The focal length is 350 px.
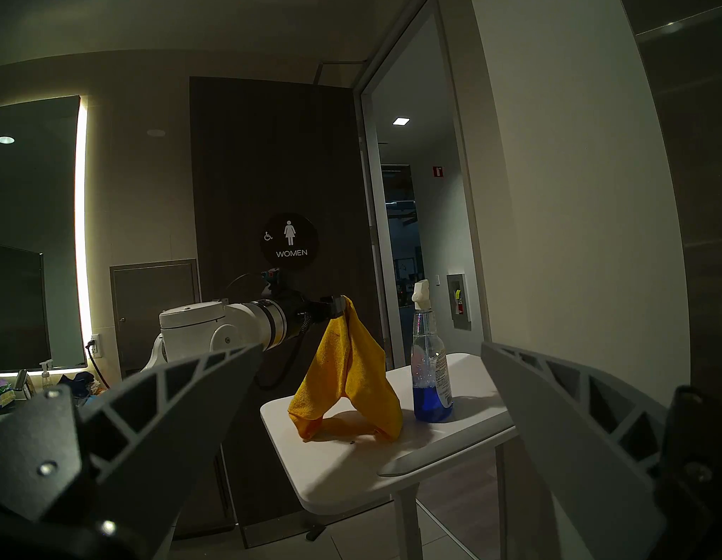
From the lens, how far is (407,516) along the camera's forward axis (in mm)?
657

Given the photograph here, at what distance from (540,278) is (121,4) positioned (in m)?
2.110

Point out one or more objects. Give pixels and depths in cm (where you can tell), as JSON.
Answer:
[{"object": "white side table", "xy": [342, 476], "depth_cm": 52.4}, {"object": "mustard-yellow cloth", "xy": [347, 376]}, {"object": "WOMEN sign", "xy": [291, 240], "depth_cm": 176.6}]

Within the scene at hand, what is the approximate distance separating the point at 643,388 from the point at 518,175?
1.275ft

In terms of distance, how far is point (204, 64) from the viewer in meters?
1.760

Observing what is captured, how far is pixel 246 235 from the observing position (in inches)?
66.06

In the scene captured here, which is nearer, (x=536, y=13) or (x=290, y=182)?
(x=536, y=13)

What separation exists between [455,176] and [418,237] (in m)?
1.202

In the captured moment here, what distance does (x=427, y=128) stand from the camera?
3427mm

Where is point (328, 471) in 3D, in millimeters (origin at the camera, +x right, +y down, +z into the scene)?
(-52, 304, 540)

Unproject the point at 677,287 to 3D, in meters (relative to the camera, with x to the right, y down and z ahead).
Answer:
(0.372, 0.014, 0.348)

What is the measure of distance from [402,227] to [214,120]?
11.013 ft

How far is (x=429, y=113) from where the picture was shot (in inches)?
122.18

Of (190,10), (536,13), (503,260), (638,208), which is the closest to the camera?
(638,208)

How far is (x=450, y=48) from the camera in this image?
107.4 cm

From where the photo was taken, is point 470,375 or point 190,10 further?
point 190,10

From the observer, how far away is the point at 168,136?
1706 mm

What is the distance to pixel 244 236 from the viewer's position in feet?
5.488
